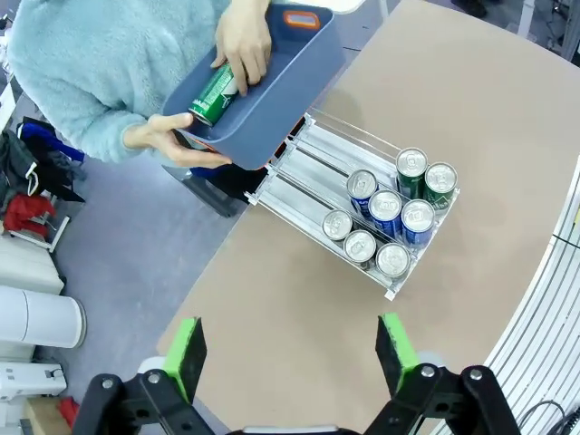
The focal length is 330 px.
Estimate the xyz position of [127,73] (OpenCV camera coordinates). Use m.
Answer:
(-0.295, -0.264, 0.497)

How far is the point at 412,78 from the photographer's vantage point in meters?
0.68

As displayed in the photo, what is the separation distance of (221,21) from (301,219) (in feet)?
1.37

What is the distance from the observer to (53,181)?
198.8 cm

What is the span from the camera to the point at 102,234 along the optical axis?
2.13m

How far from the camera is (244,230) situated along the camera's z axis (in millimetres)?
724

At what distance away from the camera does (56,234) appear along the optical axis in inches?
89.41

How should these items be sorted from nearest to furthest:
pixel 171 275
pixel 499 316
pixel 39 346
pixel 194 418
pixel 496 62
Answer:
pixel 194 418 → pixel 499 316 → pixel 496 62 → pixel 171 275 → pixel 39 346

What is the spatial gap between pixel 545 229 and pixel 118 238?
7.592 feet

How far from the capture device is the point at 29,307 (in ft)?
5.04

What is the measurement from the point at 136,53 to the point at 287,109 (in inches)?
11.79

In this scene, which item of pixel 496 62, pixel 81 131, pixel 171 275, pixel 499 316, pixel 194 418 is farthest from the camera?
pixel 171 275

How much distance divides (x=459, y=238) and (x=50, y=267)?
270.5 centimetres

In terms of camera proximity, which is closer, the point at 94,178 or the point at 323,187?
the point at 323,187

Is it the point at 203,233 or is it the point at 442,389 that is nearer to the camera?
the point at 442,389

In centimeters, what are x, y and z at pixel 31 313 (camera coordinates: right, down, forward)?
(-163.6, 58.3, 153.0)

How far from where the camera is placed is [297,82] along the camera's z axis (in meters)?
0.43

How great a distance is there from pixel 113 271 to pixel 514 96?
231.6cm

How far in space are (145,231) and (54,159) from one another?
3.454ft

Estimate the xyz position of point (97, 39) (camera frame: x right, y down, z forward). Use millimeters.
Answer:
(-332, -310, 428)

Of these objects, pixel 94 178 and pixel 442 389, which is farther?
pixel 94 178

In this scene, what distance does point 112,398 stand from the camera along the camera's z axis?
0.261ft

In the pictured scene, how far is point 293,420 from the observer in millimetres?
575
